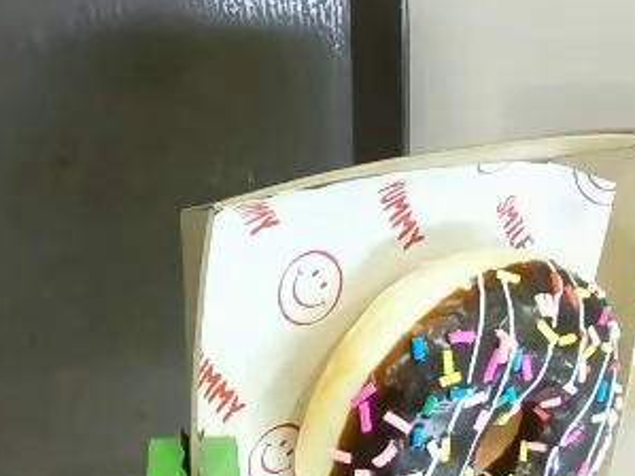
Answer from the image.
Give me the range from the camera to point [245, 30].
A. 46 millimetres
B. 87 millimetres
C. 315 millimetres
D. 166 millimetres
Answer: C
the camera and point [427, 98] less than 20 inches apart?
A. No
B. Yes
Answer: B
